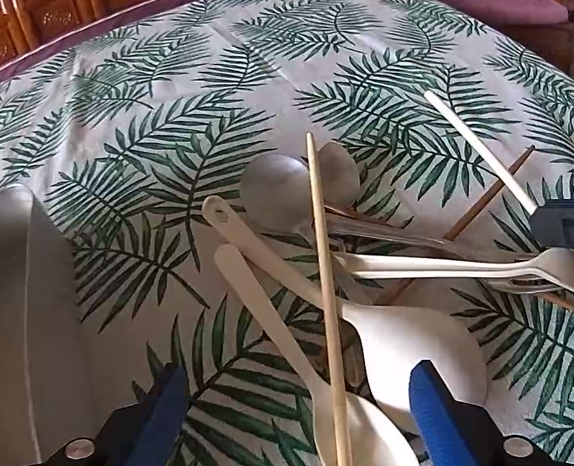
Q1. What's the depth of point (8,324) in this frame? [cm] A rough figure will do.
A1. 20

Q2. Verify: point (326,289) has smaller depth from the camera than point (315,74). True or false?
A2. True

Q3. Is point (76,251) out past 10 centimetres from the camera? True or false?
A3. True

Q4. How far does the camera sit from point (42,451)? [cm] A rough figure will do.
A4. 10

Q5. What's the camera depth reading for point (34,128)? [cm] A rough figure will do.
A5. 35

Q6. Give me the depth of point (114,14). [cm] A rough figure will do.
A6. 95

Q7. Not the pixel distance, the real one: how far is point (114,14) from point (315,74)? [cm] A rough figure will do.
A7. 93

